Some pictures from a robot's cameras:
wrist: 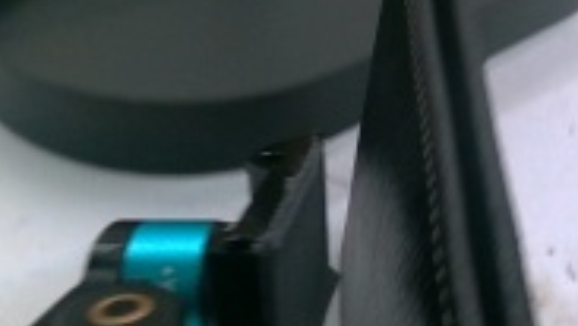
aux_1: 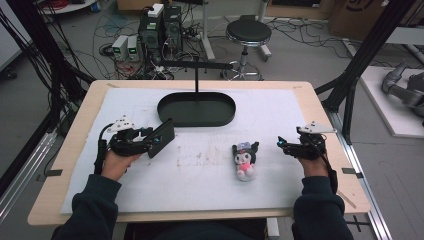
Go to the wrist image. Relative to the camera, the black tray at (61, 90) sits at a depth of 8.0 inches.
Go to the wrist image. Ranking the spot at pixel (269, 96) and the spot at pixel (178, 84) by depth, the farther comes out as the spot at pixel (178, 84).
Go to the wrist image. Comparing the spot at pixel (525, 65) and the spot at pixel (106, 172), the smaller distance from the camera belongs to the spot at pixel (106, 172).
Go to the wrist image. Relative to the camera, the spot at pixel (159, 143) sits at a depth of 8.3 inches.
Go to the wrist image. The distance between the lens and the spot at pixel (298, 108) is 8.4 inches.
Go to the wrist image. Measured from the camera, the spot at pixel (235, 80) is 9.7 inches away.
